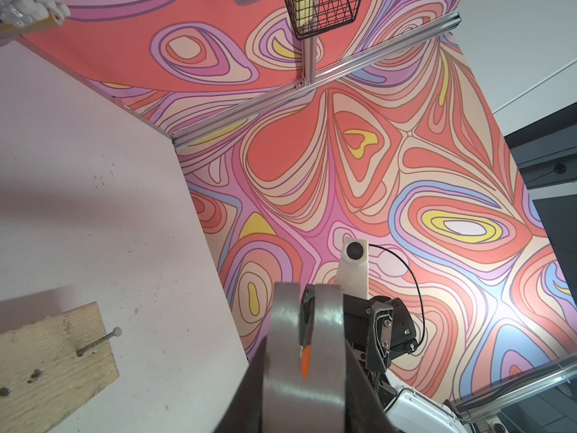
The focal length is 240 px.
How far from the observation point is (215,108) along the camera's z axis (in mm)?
754

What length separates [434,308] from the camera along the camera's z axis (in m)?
0.706

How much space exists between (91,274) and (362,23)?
2.568 feet

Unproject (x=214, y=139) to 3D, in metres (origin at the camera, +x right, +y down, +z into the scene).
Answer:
(-0.240, -0.236, 0.809)

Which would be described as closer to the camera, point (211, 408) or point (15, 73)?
point (15, 73)

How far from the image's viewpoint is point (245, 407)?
65 millimetres

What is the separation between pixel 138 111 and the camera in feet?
2.057

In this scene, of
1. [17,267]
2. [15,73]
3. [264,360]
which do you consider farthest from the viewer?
[15,73]

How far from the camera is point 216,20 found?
1.605 ft

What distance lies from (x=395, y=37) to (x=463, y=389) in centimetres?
102.0

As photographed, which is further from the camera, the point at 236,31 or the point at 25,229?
the point at 236,31

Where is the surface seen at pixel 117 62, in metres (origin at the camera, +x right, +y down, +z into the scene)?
(-0.328, -0.279, 0.484)

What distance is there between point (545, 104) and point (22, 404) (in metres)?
2.773

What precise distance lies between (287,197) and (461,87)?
63.8cm

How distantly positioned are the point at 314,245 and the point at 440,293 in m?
0.396

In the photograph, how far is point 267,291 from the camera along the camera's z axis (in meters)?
0.757

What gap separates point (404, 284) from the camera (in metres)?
0.715

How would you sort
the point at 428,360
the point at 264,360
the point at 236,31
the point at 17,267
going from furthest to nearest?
the point at 428,360, the point at 236,31, the point at 17,267, the point at 264,360

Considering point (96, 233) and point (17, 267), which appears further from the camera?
point (96, 233)

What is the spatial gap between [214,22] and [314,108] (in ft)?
1.224

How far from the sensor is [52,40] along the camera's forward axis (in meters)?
0.403

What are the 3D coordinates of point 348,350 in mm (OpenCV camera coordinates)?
(20, 42, 82)

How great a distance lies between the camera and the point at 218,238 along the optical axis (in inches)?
30.86
